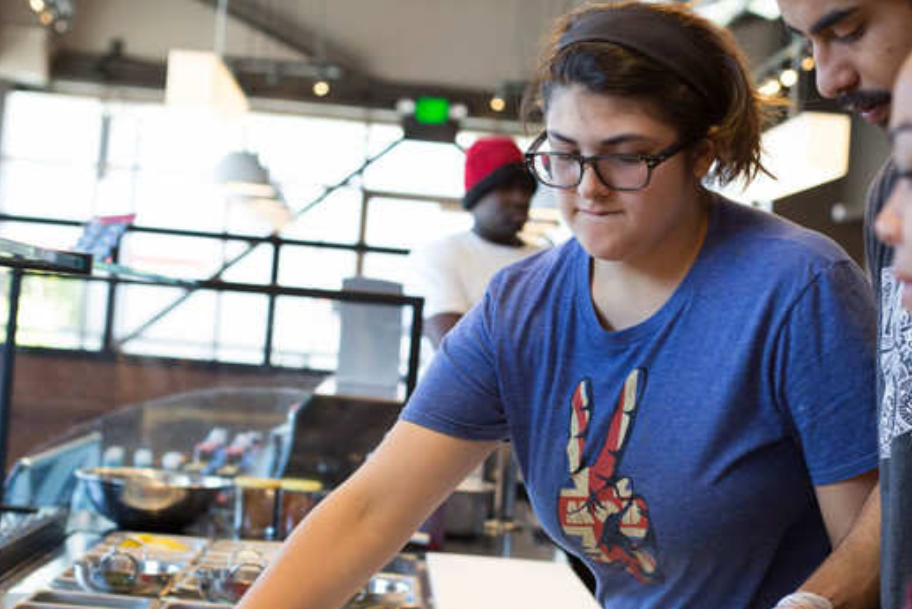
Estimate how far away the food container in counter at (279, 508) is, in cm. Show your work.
Edge pixels: (234, 494), (325, 494)
Actual size ~ 20.0 cm
Size in pixels = 325 - 234 = 91 px
Focal length ~ 1380 px
Distance from the camera = focal length * actual size / size in pixels = 1380 * 20.0 / 91 = 303.3 cm
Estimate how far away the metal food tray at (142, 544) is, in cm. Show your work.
Edge pixels: (98, 543), (203, 550)
Actual size ~ 20.3 cm
Size in pixels = sqrt((203 - 98)**2 + (550 - 543)**2) = 105 px
Distance from the camera = focal length * actual size / size in pixels = 1380 * 20.3 / 105 = 266.8 cm
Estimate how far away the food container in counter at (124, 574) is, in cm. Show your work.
Edge pixels: (74, 566), (181, 574)
Actual size ~ 18.0 cm
Size in pixels = sqrt((181 - 74)**2 + (574 - 566)**2) = 107 px
Distance from the camera = focal length * actual size / size in pixels = 1380 * 18.0 / 107 = 232.1 cm
